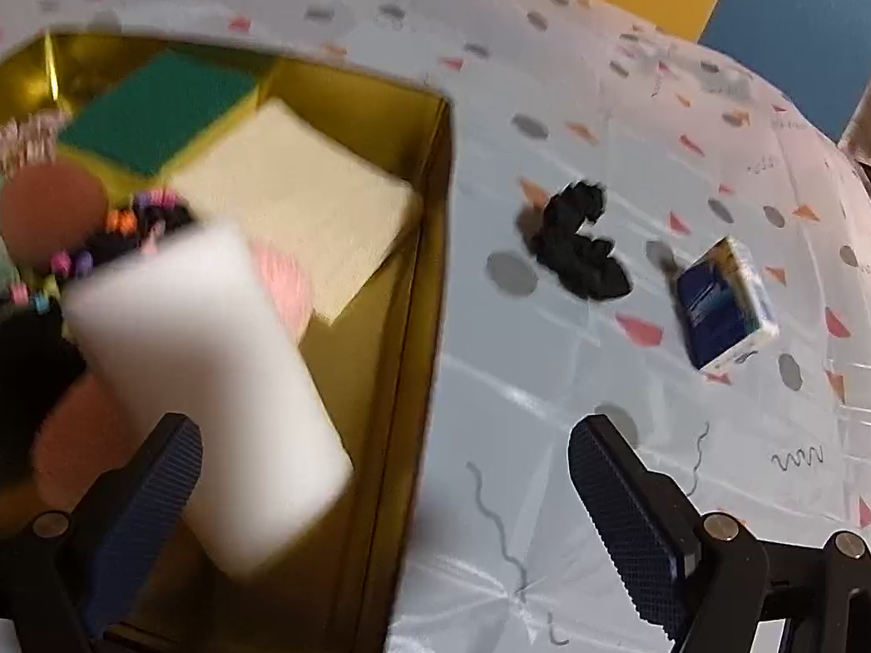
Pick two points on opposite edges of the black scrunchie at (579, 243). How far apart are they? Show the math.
Real size ≈ 6.3 cm
Edges: (558, 192), (589, 300)
Apparent size = √((589 − 558)² + (300 − 192)²) = 112 px
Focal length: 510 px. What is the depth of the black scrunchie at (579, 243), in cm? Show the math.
Distance = focal length × real size / apparent size = 510 × 6.3 / 112 = 28.7 cm
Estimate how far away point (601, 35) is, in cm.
65.5
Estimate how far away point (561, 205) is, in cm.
26.7
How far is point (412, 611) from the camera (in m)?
0.150
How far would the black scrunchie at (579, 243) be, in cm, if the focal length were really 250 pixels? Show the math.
Distance = focal length × real size / apparent size = 250 × 6.3 / 112 = 14.1 cm
